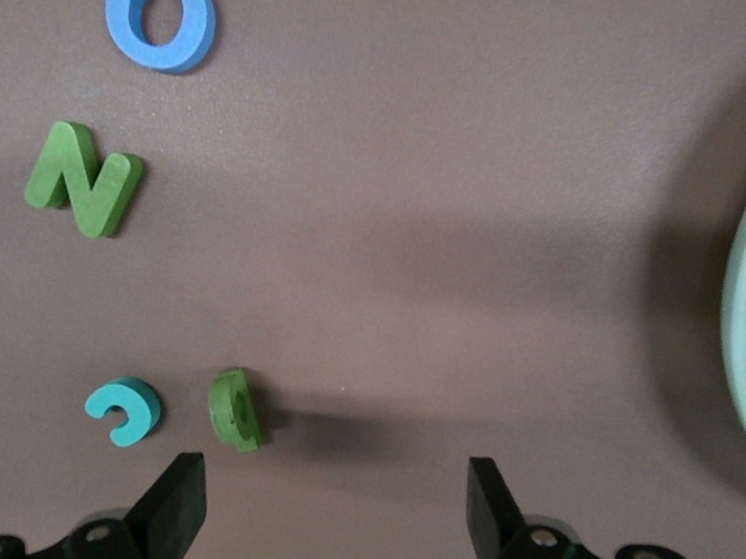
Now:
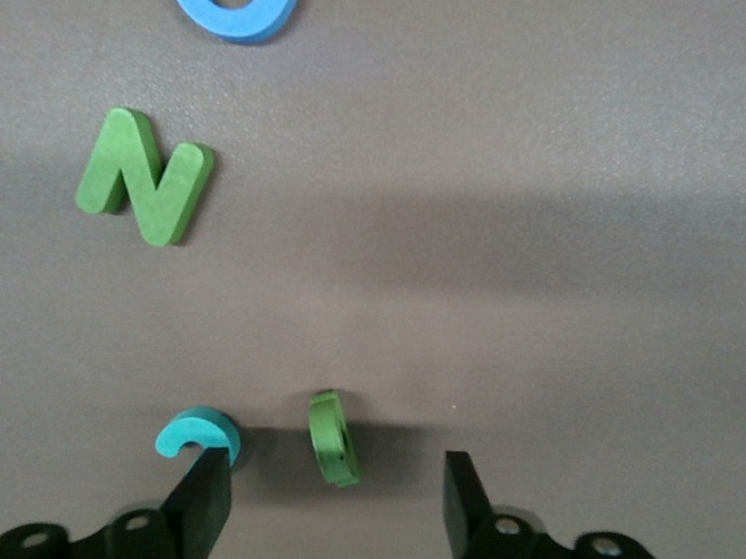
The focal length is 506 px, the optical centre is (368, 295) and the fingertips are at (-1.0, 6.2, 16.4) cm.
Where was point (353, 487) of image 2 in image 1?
[257, 453]
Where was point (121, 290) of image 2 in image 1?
[62, 273]
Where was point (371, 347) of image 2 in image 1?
[273, 333]
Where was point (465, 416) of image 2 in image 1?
[370, 399]
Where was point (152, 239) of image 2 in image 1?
[87, 232]
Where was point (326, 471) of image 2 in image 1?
[220, 433]
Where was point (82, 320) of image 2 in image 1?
[29, 297]
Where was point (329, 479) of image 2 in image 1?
[224, 440]
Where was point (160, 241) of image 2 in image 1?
[93, 233]
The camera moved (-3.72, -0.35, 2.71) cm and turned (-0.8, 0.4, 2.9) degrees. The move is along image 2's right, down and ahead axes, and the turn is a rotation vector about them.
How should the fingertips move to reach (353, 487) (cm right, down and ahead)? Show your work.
Same point in image 1: (257, 453)
Lens distortion: small
Without the rotation = (257, 453) rotated by (0.8, -0.4, -2.9) degrees = (262, 451)
Disparity in x = 262 - 353 = -91 px
Pixels from centre = 262 - 368 = -106 px
Depth = (focal length * move right - pixels from centre * move ahead) / disparity = (506 * (-3.72) - (-106) * 2.71) / (-91) = (-1882.32 - (-287.26)) / (-91) = -1595.06 / (-91) = 17.5 cm
Right of the camera = (x - centre x) * depth / focal length = (353 - 368) * 17.5 / 506 = -0.5 cm
Down from the camera = (y - centre y) * depth / focal length = (487 - 295) * 17.5 / 506 = 6.6 cm
From the fingertips = (right, down, depth) - fingertips = (-0.5, 6.6, 17.5) - (-1.0, 6.2, 16.4) = (0.5, 0.4, 1.1) cm
Between the fingers? maybe
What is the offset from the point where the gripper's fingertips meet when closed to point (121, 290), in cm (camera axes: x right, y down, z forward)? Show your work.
Same point in image 1: (62, 273)
Lens distortion: small
Without the rotation = (62, 273) rotated by (0.8, -0.4, -2.9) degrees = (56, 281)
Disparity in x = 56 - 121 = -65 px
Pixels from centre = 56 - 368 = -312 px
Depth = (focal length * move right - pixels from centre * move ahead) / disparity = (506 * (-3.72) - (-312) * 2.71) / (-65) = (-1882.32 - (-845.52)) / (-65) = -1036.8 / (-65) = 16.0 cm
Right of the camera = (x - centre x) * depth / focal length = (121 - 368) * 16.0 / 506 = -7.8 cm
Down from the camera = (y - centre y) * depth / focal length = (290 - 295) * 16.0 / 506 = -0.2 cm
From the fingertips = (right, down, depth) - fingertips = (-7.8, -0.2, 16.0) - (-1.0, 6.2, 16.4) = (-6.8, -6.4, -0.4) cm
Between the fingers? no
